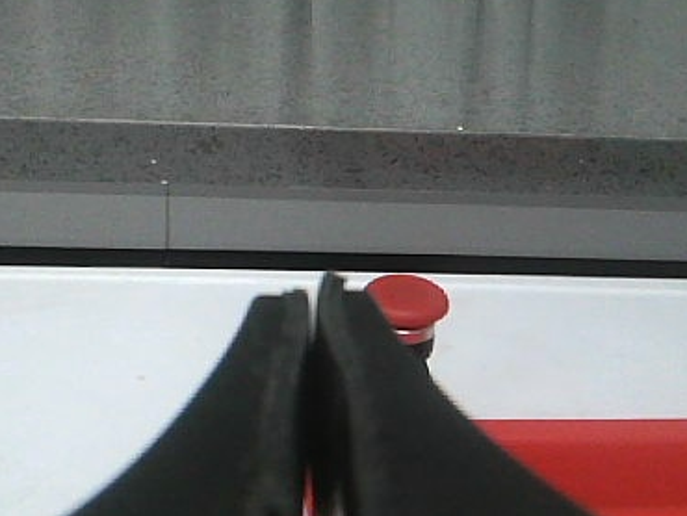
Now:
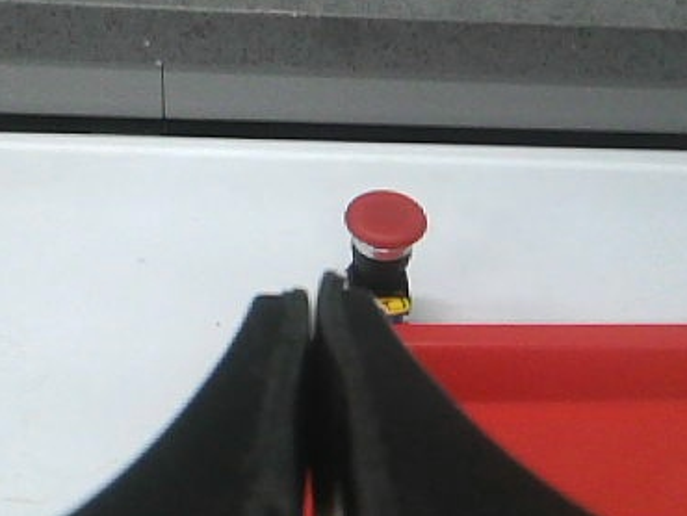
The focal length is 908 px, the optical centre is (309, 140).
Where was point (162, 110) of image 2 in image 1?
[166, 241]
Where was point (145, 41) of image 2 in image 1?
[152, 159]
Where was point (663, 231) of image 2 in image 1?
out of view
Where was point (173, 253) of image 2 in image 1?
[176, 369]
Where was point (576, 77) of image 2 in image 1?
[588, 194]
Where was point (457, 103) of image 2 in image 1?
[469, 227]
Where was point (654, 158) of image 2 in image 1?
[677, 283]
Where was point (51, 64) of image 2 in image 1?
[54, 186]
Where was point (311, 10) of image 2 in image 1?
[318, 126]
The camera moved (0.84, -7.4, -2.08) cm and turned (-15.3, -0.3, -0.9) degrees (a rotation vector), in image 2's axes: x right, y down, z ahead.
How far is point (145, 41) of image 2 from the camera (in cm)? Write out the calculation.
In image 1: (152, 159)
Lens distortion: small
Corrected for the turn = (152, 159) rotated by (15.3, 0.3, 0.9) degrees = (154, -91)
Shift in y = -91 − 41 = -132 px
Pixels from centre = -91 − 140 = -231 px
Depth = (focal length × move down − pixels from centre × move ahead) ÷ shift = (908 × (-7.4) − (-231) × (-2.08)) ÷ (-132) = (-6719.2 − 480.48) ÷ (-132) = -7199.68 ÷ (-132) = 54.5 cm
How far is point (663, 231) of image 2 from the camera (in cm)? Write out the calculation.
In image 1: out of view, so can't triangulate
Depth by eye ≈ 54.7 cm
